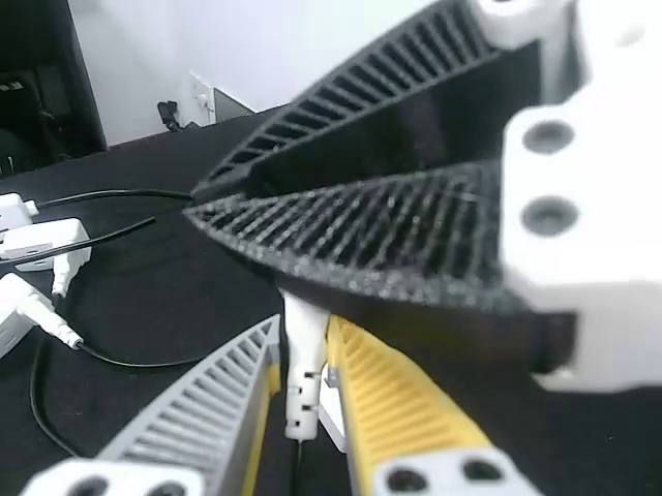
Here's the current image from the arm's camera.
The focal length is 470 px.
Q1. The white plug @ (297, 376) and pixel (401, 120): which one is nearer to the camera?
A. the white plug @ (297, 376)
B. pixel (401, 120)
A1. B

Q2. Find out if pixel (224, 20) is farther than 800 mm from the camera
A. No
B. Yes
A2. B

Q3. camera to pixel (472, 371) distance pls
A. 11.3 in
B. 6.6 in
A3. A

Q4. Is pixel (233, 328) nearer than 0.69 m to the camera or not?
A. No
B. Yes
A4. B

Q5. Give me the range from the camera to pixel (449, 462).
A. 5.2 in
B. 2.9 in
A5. B

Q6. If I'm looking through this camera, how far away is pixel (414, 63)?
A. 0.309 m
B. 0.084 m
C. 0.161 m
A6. B

